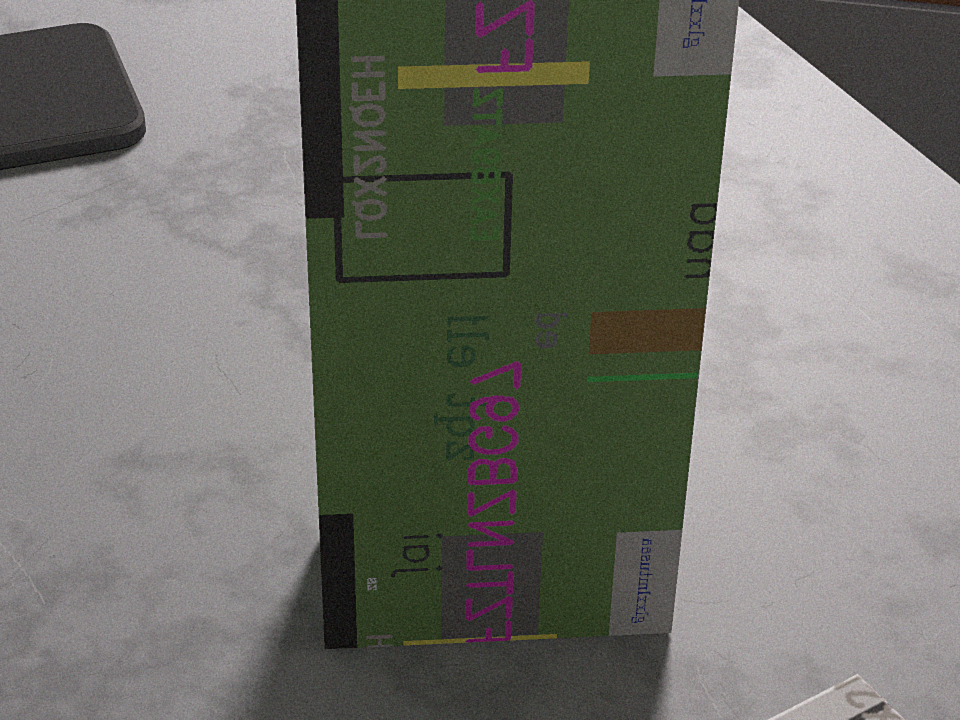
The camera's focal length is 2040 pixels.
Where along the depth axis is the point at x=873, y=60, counting from the camera in cm? No need to be exact. 157
what is distance of the point at x=876, y=391 to the camera
Report lengths in cm. No need to be exact. 56
Estimate the distance that separates the point at x=710, y=167 and the point at x=873, y=60. Report lengths in cm. No need to be exact. 121
